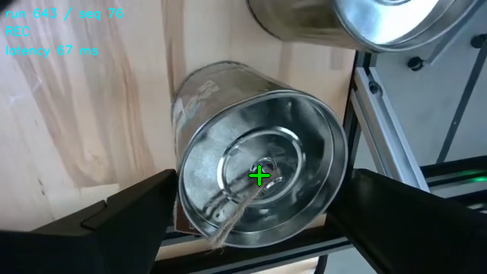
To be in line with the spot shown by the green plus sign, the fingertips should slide 0.3 cm left.
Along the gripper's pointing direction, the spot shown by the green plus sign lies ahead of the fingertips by 1.2 cm.
